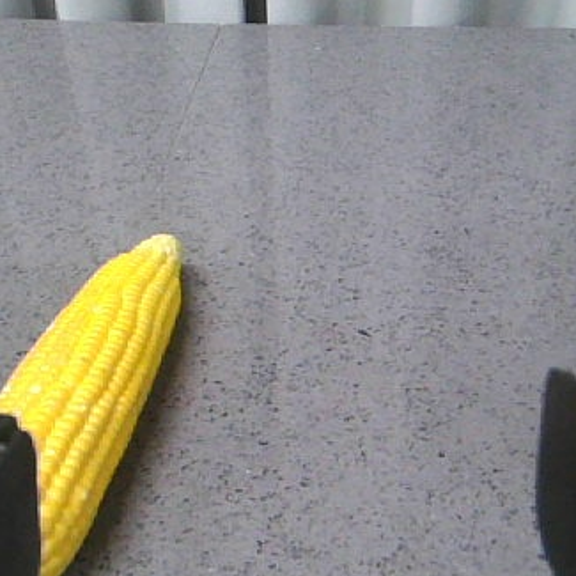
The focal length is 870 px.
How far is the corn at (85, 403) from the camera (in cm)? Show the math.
True size: about 4.7 cm
Edges: (15, 372), (134, 424)
Size in the image = sqrt((134 - 15)^2 + (424 - 372)^2) = 130 px
Distance = focal length * true size / size in the image = 870 * 4.7 / 130 = 31.5 cm
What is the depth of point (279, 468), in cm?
33.6
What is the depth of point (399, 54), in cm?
63.6
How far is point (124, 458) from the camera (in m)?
0.343
